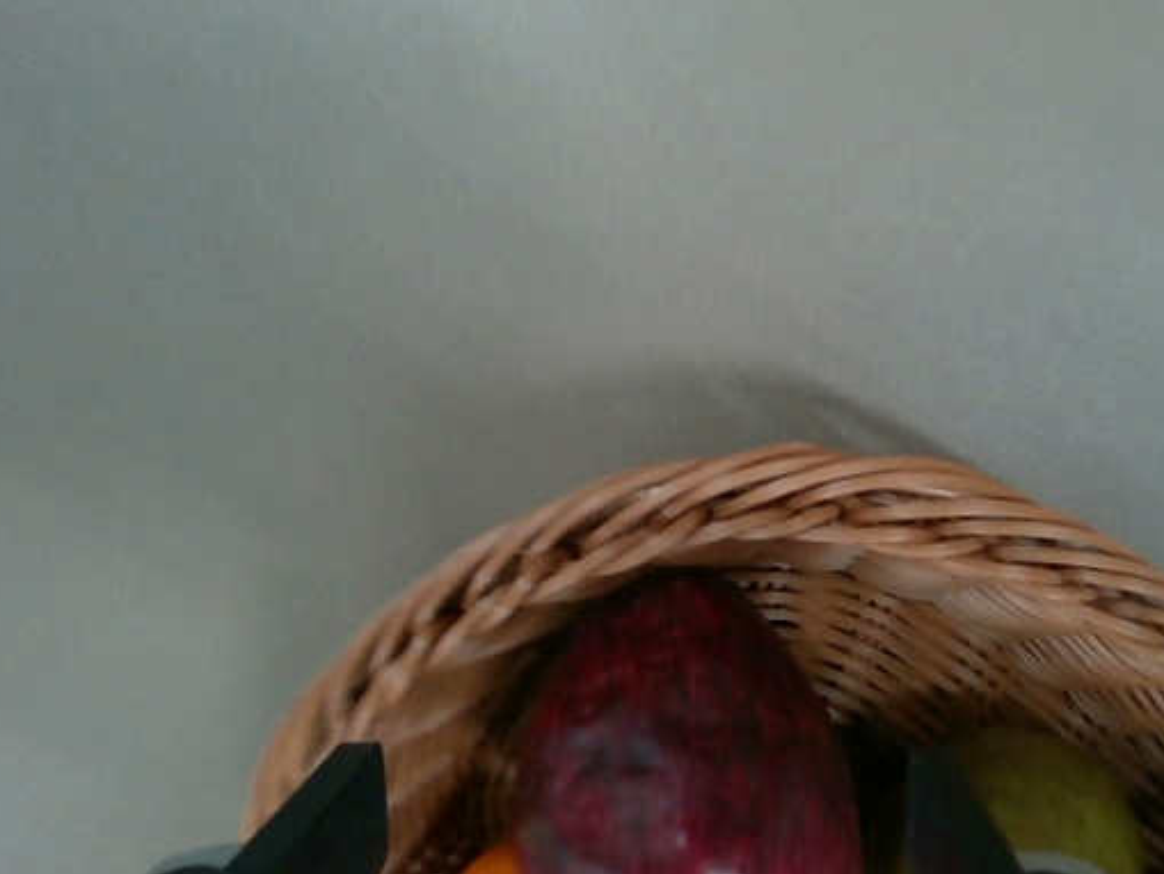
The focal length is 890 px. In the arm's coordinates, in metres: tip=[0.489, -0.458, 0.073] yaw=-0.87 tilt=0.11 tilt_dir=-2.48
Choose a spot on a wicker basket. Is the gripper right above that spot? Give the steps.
Wicker basket: pixel (831, 506)
Going straight down, the gripper lands at: (646, 798)
Offset right in the image ≈ 0.035 m
Offset up in the image ≈ 0.053 m
Image right, in the arm's axes = (cos(yaw), sin(yaw)) = (cos(-0.87), sin(-0.87)) = (0.645, -0.764)
Image up, in the arm's axes = (-sin(yaw), cos(yaw)) = (0.764, 0.645)
Move = offset right × image right + offset up × image up = 0.035 × (0.645, -0.764) + 0.053 × (0.764, 0.645) = (0.063, 0.007) m
Goal = tip + move = (0.489, -0.458) + (0.063, 0.007) = (0.552, -0.451) m
Length of the move = √(0.063² + 0.007²) = 0.063 m
Lined up (within 0.02 m)? 0.063 ≥ 0.02, so no
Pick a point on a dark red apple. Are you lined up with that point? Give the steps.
Dark red apple: pixel (684, 785)
Going straight down, the gripper lands at: (646, 798)
Offset right in the image ≈ 0.008 m
Offset up in the image ≈ 0.003 m
Image right, in the arm's axes = (cos(yaw), sin(yaw)) = (cos(-0.87), sin(-0.87)) = (0.645, -0.764)
Image up, in the arm's axes = (-sin(yaw), cos(yaw)) = (0.764, 0.645)
Move = offset right × image right + offset up × image up = 0.008 × (0.645, -0.764) + 0.003 × (0.764, 0.645) = (0.007, -0.004) m
Goal = tip + move = (0.489, -0.458) + (0.007, -0.004) = (0.496, -0.462) m
Length of the move = √(0.007² + (-0.004)²) = 0.008 m
Lined up (within 0.02 m)? 0.008 < 0.02, so yes
